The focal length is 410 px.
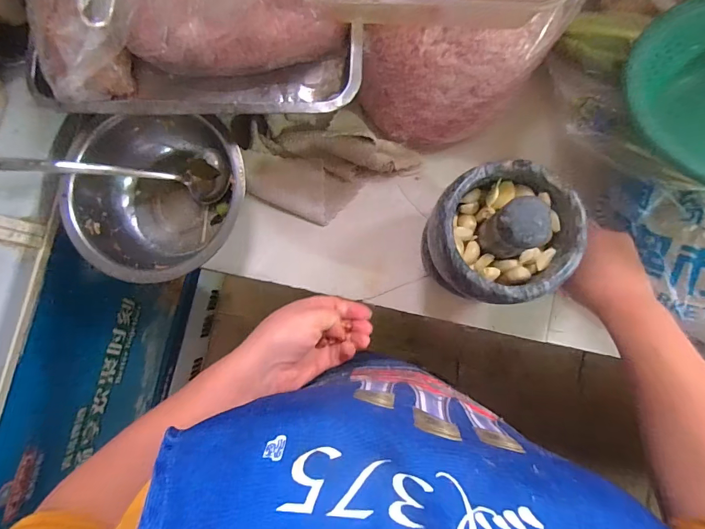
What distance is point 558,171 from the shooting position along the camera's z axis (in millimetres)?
550

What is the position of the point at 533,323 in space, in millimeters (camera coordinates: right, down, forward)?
(227, 75, 541)

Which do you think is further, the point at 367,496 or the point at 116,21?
the point at 116,21

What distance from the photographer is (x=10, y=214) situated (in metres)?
0.505

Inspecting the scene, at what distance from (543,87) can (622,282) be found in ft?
0.870

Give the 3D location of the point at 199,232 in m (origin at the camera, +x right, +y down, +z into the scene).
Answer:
(-0.215, -0.045, 0.564)

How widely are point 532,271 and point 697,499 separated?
214mm

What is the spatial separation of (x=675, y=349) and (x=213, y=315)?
117.7 centimetres

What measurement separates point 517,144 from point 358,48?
26.1 cm

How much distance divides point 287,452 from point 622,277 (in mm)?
385

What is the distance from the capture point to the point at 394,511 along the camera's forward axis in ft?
0.590

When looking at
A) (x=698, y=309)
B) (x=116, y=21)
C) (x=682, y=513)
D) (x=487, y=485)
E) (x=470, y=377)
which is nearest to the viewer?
(x=487, y=485)

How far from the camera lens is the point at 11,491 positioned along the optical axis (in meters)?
0.575

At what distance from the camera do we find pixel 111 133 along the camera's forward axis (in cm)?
49.7

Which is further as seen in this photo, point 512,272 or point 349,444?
point 512,272

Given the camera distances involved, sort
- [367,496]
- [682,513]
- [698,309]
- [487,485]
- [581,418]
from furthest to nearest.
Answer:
[581,418]
[698,309]
[682,513]
[487,485]
[367,496]

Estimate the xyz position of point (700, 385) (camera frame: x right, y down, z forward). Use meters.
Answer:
(0.280, 0.098, 0.355)

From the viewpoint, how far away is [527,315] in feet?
1.790

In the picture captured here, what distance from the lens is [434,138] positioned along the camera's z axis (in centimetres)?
52.7

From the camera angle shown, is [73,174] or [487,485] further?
[73,174]

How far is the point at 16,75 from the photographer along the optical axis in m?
0.489

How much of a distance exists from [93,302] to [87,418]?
234mm

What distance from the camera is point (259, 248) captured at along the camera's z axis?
55.2 cm
